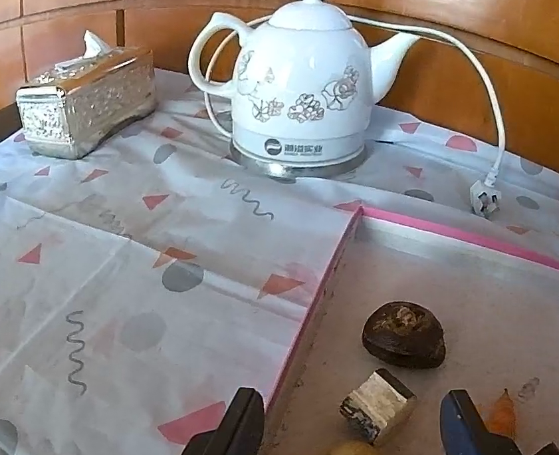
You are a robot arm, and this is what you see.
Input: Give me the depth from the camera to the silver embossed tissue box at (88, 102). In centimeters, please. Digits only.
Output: 43.6
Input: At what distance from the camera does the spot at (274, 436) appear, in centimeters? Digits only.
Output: 18.2
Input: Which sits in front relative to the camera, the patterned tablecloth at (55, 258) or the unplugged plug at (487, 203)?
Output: patterned tablecloth
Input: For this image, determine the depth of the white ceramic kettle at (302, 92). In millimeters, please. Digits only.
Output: 357
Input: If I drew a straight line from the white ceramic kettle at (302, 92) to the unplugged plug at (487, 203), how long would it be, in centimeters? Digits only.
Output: 21.0
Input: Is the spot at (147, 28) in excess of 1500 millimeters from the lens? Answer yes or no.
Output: No.
